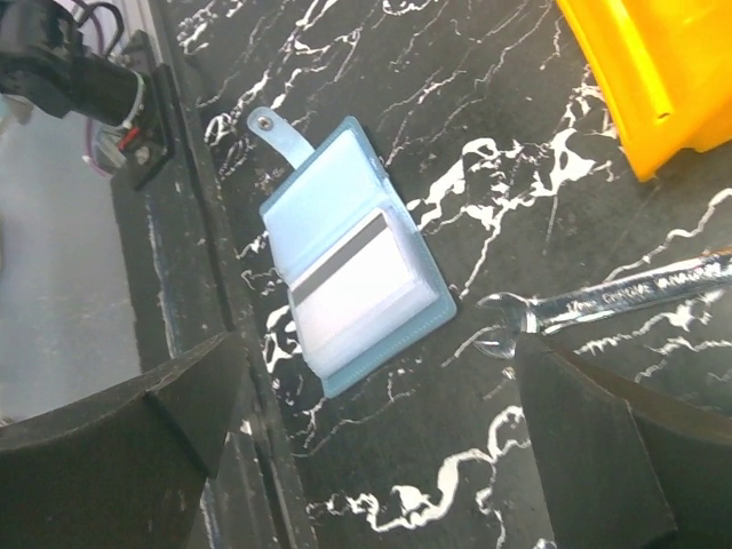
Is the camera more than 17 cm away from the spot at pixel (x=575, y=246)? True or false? true
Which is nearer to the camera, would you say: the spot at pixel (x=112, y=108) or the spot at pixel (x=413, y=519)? spot at pixel (x=413, y=519)
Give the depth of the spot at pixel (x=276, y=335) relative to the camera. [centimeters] 36
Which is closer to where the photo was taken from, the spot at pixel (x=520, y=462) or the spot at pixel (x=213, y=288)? spot at pixel (x=520, y=462)
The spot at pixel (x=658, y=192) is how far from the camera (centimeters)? 22
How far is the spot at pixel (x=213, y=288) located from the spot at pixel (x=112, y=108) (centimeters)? 24
